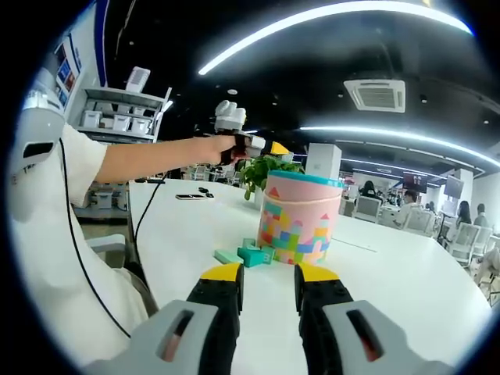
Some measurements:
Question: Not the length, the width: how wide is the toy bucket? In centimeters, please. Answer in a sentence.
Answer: The toy bucket measures 18.2 cm across.

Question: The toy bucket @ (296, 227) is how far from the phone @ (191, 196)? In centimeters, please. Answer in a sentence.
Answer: Between the phone and the toy bucket, the distance is 71.7 cm.

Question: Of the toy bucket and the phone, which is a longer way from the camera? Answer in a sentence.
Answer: Looking at the toy bucket and the phone, the one further back is the phone.

